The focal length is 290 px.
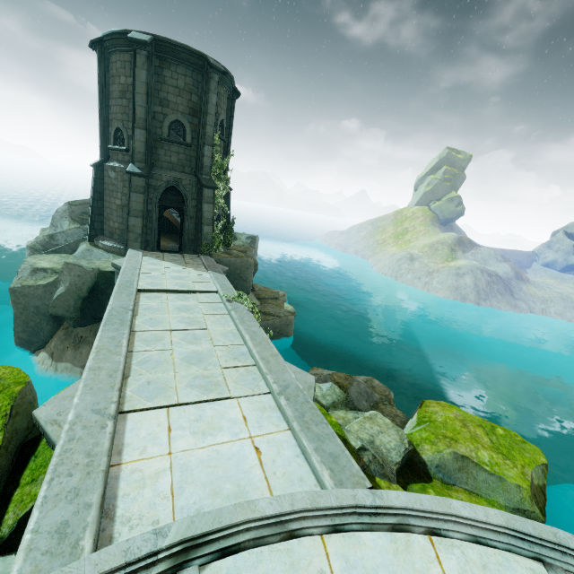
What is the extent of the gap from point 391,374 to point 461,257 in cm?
2442

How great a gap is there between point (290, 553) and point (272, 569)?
0.86ft

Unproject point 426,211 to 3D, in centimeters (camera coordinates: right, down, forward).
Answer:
(3008, -1635, 6191)

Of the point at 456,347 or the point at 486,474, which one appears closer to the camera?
the point at 486,474

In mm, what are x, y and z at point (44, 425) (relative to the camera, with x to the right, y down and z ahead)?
(-3626, 2071, 4289)

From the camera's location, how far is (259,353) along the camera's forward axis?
283 inches

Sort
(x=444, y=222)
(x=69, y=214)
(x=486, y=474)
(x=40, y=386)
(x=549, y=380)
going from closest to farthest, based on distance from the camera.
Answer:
(x=486, y=474)
(x=40, y=386)
(x=69, y=214)
(x=549, y=380)
(x=444, y=222)

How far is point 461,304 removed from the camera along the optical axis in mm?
37594

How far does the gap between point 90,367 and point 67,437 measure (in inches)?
69.8

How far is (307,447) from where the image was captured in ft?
15.5

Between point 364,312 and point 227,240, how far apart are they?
86.8 ft

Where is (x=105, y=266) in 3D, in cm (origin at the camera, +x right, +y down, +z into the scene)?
(-835, -93, 1320)

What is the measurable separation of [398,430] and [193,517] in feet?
23.4

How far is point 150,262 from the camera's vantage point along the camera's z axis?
13500 mm

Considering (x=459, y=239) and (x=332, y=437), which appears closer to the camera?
(x=332, y=437)

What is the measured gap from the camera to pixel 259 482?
4.22 metres

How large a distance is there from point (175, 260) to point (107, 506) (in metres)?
12.2

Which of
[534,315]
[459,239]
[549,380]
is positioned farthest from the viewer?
[459,239]

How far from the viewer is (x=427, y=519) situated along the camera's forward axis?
394 centimetres

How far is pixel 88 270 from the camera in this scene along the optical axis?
41.3 ft

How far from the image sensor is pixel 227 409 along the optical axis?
552 centimetres

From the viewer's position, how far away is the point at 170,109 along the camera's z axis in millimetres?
14180

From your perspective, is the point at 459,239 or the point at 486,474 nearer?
the point at 486,474
